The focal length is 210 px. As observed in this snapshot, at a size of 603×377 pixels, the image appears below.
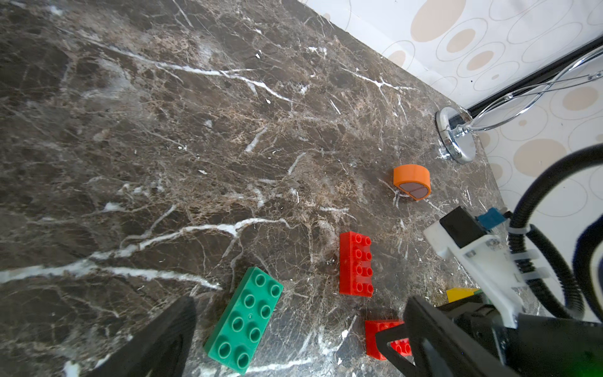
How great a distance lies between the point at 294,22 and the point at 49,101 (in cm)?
32.1

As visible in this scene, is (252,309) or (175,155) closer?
(252,309)

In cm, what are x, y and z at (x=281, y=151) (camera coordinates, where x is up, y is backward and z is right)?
(4.1, -25.0, -2.1)

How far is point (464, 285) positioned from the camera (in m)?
0.376

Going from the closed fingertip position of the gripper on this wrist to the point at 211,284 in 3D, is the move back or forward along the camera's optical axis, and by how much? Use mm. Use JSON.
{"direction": "forward", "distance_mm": 78}

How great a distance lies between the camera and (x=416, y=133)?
0.452m

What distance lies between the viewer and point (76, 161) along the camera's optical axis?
0.152 metres

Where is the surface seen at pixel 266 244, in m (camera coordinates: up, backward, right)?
(-0.052, -0.208, -0.031)

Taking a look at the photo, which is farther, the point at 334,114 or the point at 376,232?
the point at 334,114

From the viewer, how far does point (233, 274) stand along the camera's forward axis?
0.606 feet

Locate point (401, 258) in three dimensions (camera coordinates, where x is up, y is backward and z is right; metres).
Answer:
(-0.096, -0.308, 0.150)

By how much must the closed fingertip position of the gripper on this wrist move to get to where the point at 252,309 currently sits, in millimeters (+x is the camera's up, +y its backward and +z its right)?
(-38, -71, -36)

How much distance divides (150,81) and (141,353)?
0.213 meters

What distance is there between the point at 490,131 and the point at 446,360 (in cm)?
92.4

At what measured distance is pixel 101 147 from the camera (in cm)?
16.2

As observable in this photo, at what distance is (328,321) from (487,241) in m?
0.163

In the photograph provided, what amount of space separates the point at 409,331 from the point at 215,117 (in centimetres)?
22.5

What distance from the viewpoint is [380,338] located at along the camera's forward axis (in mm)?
206

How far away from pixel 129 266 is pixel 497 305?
0.283 metres

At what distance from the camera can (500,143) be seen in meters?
0.699

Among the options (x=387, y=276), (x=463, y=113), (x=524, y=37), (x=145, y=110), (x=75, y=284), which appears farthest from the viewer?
(x=463, y=113)

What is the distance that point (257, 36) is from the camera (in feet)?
0.939

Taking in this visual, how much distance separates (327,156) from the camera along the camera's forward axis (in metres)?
0.289

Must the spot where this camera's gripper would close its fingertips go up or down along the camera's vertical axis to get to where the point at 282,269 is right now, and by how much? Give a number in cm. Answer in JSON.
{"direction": "down", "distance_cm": 2.5}

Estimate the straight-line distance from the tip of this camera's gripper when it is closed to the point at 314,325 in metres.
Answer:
0.138

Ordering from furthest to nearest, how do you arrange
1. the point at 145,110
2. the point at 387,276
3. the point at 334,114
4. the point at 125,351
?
the point at 334,114
the point at 387,276
the point at 145,110
the point at 125,351

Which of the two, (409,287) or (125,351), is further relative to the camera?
(409,287)
